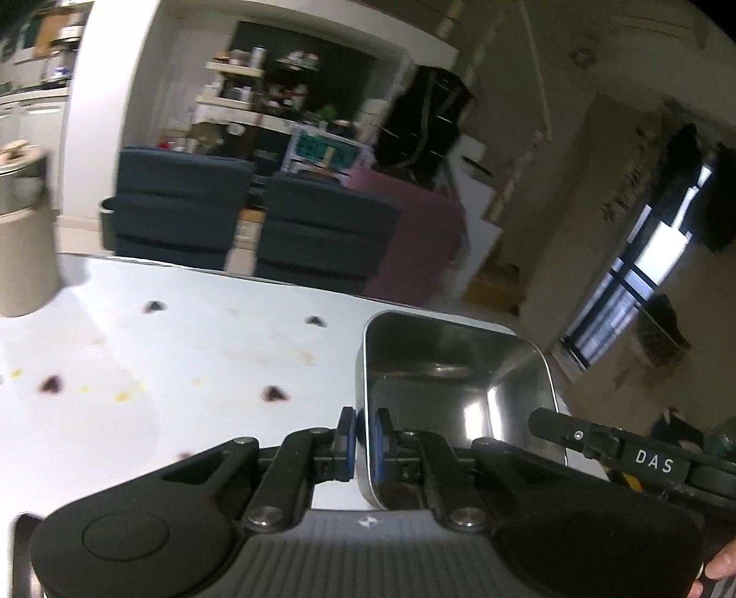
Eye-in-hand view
Please report the distance between the lens and pixel x=155, y=259. A rough figure will do. Answer: 3 ft.
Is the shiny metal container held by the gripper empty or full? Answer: It looks empty
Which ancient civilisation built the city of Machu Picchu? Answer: The Inca civilisation built Machu Picchu.
How far does pixel x=494, y=181 lie from the point of view of this shot? A rough figure will do. Answer: 7 ft.
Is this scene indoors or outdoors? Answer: Indoors
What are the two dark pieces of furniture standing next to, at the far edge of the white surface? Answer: The table
Need the closer of the point located at x=455, y=382 and the white table located at x=161, y=368 to the camera. Answer: The point located at x=455, y=382.
camera distance: pixel x=278, y=261 less than pixel x=526, y=91? Reply YES or NO. Answer: YES.
